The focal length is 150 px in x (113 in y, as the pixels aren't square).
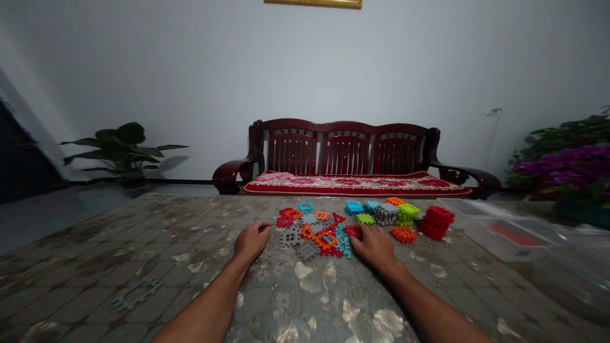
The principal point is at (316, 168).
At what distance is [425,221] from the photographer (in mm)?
470

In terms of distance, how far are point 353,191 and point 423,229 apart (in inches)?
20.46

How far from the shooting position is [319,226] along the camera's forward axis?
47.0cm

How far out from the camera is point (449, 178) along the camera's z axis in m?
1.305

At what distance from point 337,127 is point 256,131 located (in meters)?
0.729

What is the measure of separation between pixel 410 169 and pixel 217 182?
164.3cm

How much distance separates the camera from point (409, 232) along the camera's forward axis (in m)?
0.442

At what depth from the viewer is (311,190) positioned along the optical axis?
979 mm

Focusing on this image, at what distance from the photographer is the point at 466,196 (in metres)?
1.057

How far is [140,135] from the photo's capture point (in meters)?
1.284

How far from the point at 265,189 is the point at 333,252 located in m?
0.714

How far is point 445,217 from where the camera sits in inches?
16.72

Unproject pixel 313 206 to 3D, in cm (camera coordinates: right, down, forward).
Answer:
(-1.2, 19.5, 58.7)

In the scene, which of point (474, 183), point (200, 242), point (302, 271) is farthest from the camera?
point (474, 183)

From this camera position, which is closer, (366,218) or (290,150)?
(366,218)

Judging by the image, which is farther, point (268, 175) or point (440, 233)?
point (268, 175)

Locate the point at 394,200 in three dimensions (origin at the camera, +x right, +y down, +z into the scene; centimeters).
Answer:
(28.7, 15.0, 55.5)

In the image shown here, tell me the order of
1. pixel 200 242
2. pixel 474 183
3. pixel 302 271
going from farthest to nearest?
pixel 474 183 → pixel 200 242 → pixel 302 271

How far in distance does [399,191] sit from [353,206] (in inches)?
25.02

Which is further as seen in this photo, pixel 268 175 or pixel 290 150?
pixel 290 150

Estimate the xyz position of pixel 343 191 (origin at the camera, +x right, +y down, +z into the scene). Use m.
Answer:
(0.175, 0.188, 0.980)

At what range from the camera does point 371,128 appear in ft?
4.567

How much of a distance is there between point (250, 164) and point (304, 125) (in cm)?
66.0
